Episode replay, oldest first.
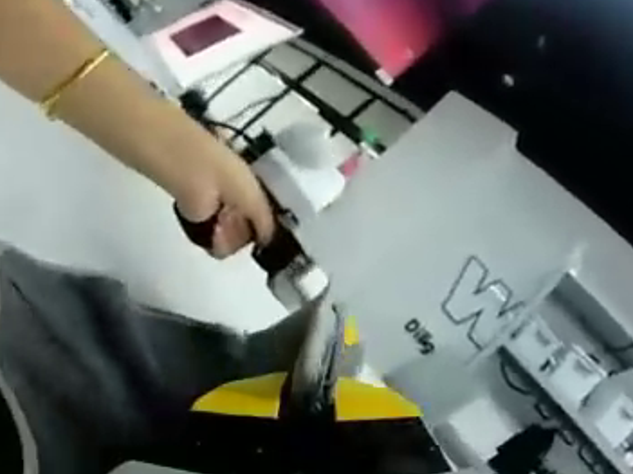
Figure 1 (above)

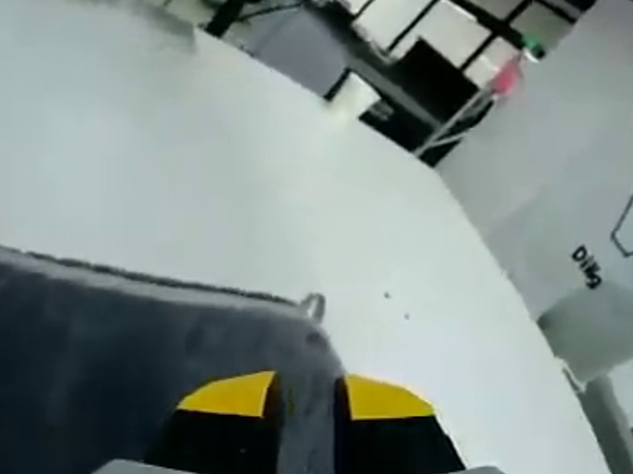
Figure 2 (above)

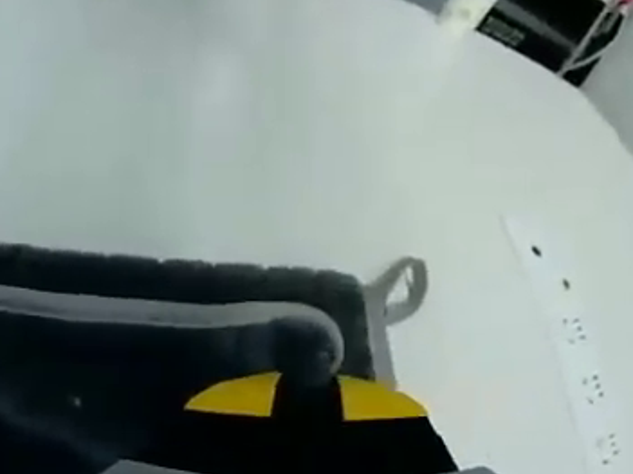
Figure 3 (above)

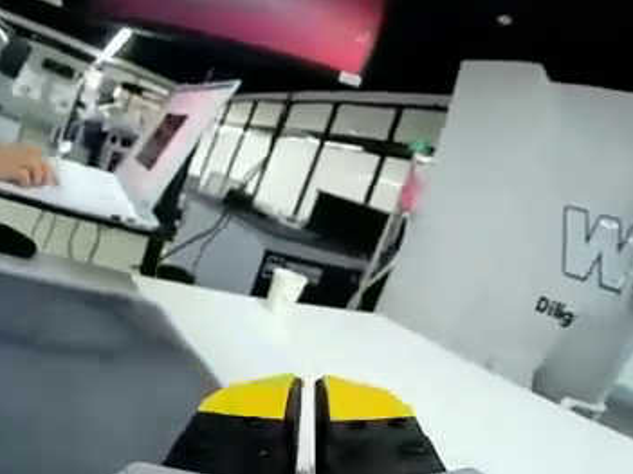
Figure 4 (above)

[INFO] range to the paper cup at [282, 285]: 79.1 cm.
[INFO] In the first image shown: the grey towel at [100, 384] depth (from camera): 18.9 cm.
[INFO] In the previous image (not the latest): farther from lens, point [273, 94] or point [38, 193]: Point [273, 94].
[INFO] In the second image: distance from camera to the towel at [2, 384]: 10.1 cm.
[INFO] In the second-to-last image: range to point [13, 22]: 18.9 cm.
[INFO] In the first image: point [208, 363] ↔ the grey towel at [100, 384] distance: 12.5 cm.
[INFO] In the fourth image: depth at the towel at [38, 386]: 24.6 cm.
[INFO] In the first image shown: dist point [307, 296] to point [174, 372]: 12.2 cm.
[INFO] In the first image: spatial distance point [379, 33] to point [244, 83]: 462.9 cm.
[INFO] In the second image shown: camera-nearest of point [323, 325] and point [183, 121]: Point [323, 325].
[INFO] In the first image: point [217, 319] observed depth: 44.9 cm.
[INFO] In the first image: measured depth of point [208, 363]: 30.7 cm.
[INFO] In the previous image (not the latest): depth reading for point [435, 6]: 176.7 cm.
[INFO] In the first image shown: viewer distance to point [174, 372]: 26.4 cm.
